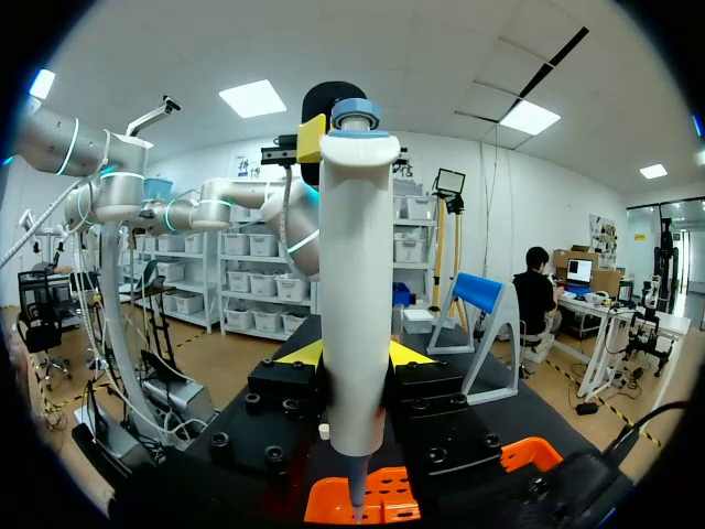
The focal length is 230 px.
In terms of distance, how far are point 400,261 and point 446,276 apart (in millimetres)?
818

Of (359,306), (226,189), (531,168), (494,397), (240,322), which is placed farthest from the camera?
(531,168)

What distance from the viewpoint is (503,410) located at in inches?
13.27

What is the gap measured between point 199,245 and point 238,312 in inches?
38.06

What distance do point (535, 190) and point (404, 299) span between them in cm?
263.6

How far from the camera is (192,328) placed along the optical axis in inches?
91.44

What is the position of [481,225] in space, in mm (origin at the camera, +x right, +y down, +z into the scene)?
(1588, -408, 2643)

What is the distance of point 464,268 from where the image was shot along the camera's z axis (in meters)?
2.67

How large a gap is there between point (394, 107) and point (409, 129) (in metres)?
0.53

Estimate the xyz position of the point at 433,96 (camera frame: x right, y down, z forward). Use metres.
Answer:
(0.766, -1.615, 1.836)

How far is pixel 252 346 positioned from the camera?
2.19m

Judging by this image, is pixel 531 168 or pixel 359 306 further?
pixel 531 168

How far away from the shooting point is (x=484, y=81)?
1.40 metres

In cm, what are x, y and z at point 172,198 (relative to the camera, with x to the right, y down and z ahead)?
(-306.3, -96.9, 286.7)

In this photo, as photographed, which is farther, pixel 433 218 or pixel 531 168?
pixel 531 168

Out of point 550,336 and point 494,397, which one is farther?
point 550,336

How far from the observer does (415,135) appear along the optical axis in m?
2.67

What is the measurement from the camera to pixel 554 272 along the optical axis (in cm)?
248.2

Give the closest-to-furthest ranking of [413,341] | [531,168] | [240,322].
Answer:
[413,341]
[240,322]
[531,168]

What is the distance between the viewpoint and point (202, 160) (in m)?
2.84

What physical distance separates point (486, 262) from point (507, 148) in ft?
5.73

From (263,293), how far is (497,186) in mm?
3183

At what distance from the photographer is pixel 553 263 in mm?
2550
